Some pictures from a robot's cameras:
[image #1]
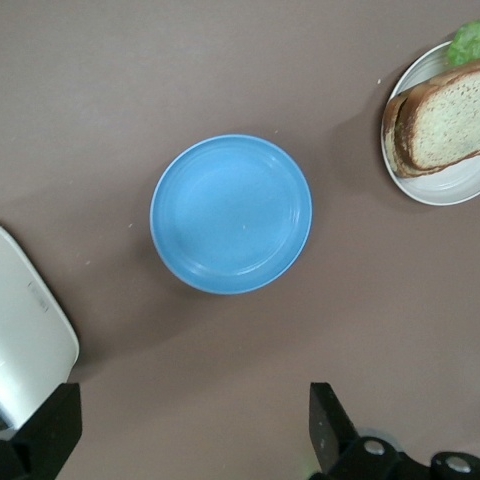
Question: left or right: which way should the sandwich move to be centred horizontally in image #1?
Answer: left

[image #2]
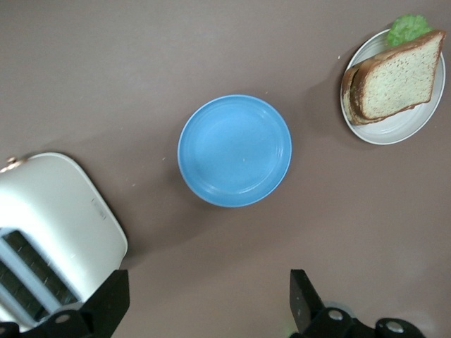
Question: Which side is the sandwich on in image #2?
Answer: right

